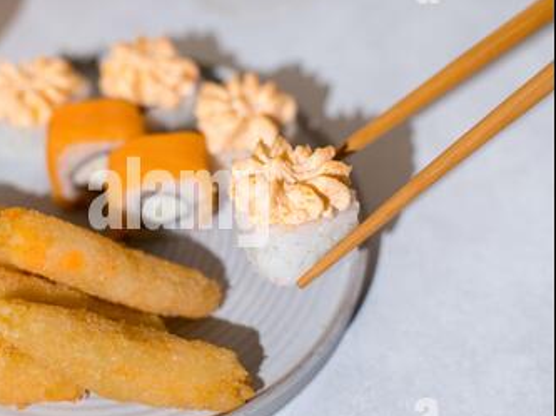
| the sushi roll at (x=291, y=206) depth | 0.479 m |
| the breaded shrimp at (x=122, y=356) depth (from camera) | 0.476 m |
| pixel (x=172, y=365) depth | 0.480 m |
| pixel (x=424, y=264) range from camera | 0.559 m |
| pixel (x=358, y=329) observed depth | 0.537 m |
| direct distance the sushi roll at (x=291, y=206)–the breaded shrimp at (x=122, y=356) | 0.085 m |
